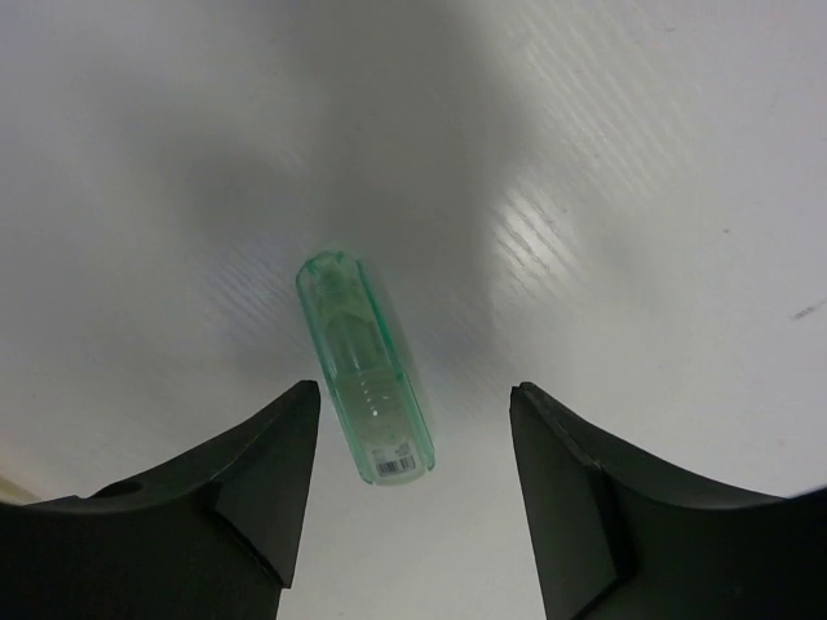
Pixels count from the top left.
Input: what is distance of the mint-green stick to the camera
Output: 0.159 m.
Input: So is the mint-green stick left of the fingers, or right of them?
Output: Left.
